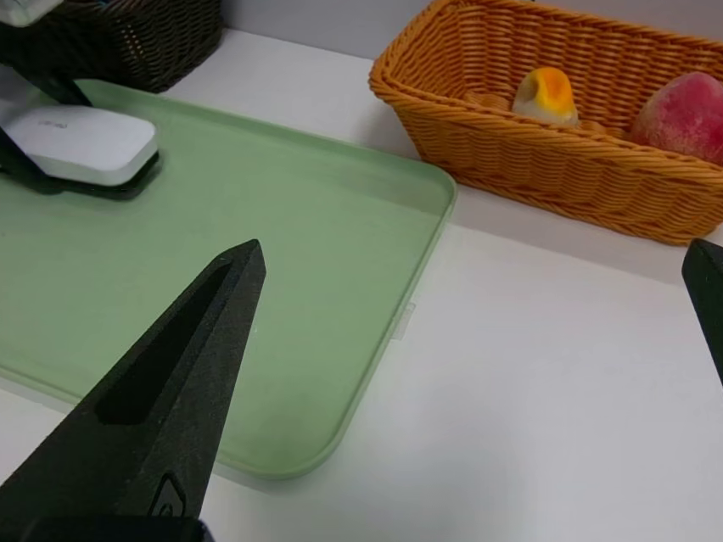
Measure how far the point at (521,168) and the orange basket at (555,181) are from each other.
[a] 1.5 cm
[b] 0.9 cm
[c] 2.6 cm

c

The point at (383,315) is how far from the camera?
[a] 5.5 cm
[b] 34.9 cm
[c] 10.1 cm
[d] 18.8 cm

b

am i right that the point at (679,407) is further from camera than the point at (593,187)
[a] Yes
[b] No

b

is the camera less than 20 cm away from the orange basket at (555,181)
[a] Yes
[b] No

b

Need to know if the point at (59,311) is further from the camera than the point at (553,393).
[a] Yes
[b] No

a

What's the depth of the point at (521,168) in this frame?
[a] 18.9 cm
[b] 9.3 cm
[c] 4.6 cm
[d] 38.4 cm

d

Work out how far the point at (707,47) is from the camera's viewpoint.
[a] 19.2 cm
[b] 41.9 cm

b

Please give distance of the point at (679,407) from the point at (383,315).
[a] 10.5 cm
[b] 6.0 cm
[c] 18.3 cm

c

